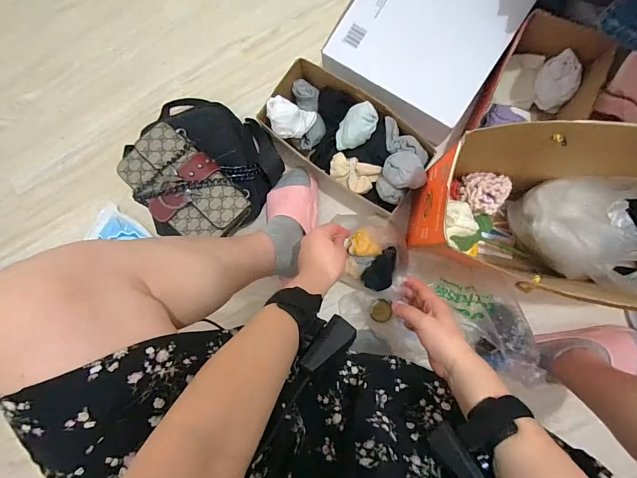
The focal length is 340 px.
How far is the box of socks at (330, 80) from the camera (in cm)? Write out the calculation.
Endpoints: (256, 118), (435, 150)
Actual size ~ 31.3 cm
Size in pixels = sqrt((435 - 256)**2 + (150 - 118)**2) = 182 px
Depth = focal length * actual size / size in pixels = 340 * 31.3 / 182 = 58.5 cm
